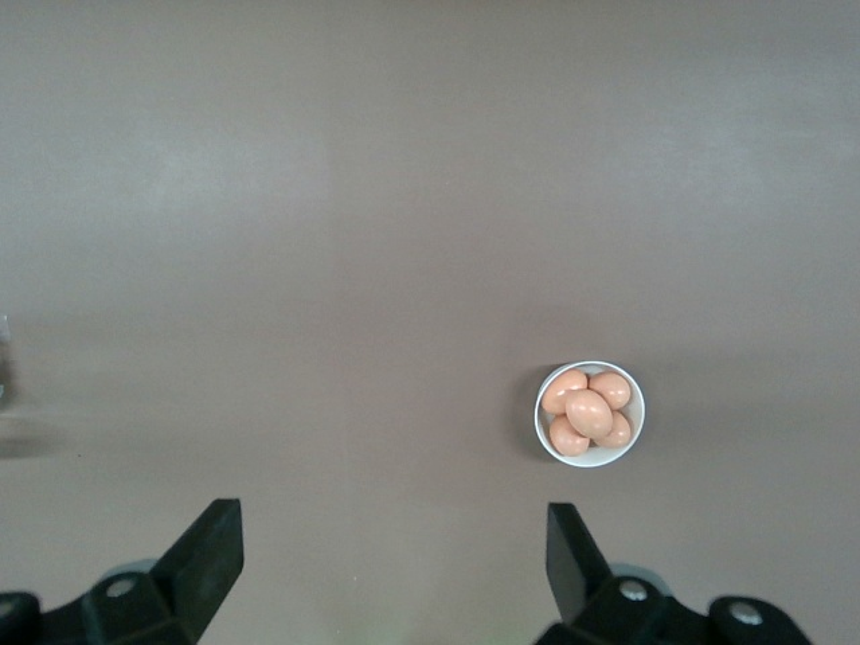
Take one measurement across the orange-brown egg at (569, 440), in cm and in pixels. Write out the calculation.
Physical span ≈ 4.3 cm
Opposite edges: (552, 423), (581, 453)
Span in the image = sqrt((581 - 552)^2 + (453 - 423)^2) = 42 px
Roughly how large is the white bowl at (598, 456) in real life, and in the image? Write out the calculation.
Physical span ≈ 11.7 cm
Opposite edges: (535, 414), (644, 414)
Span in the image = 644 - 535 = 109 px
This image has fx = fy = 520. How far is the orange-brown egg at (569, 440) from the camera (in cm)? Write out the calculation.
Distance = focal length * physical span / span in the image = 520 * 4.3 / 42 = 53.2 cm
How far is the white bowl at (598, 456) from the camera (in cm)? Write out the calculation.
Distance = focal length * physical span / span in the image = 520 * 11.7 / 109 = 55.8 cm
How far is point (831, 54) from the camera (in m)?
0.540
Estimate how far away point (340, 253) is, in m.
0.572
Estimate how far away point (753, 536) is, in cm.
62.7
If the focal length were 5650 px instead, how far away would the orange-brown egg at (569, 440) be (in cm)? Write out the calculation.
Distance = focal length * physical span / span in the image = 5650 * 4.3 / 42 = 578.5 cm
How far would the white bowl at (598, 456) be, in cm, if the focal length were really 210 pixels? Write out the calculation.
Distance = focal length * physical span / span in the image = 210 * 11.7 / 109 = 22.5 cm
